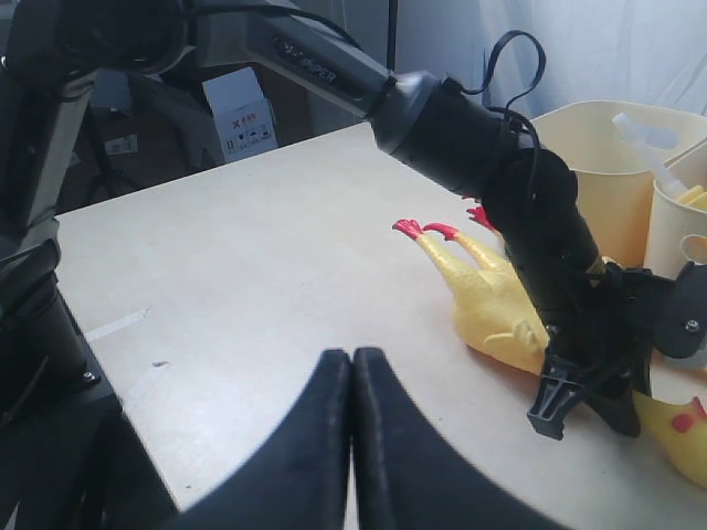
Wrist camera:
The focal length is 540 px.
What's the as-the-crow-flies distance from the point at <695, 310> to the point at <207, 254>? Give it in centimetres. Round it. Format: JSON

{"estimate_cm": 59}

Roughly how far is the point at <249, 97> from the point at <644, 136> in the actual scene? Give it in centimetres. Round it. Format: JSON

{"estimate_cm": 136}

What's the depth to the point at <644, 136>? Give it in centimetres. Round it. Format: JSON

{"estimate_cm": 73}

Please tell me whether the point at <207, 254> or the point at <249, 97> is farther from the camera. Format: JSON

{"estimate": "point at <249, 97>"}

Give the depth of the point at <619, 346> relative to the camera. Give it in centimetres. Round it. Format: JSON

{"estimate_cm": 37}

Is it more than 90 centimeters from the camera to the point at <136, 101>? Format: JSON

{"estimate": true}

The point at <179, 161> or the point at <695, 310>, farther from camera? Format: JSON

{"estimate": "point at <179, 161>"}

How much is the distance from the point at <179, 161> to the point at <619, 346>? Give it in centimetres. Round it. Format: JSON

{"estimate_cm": 194}

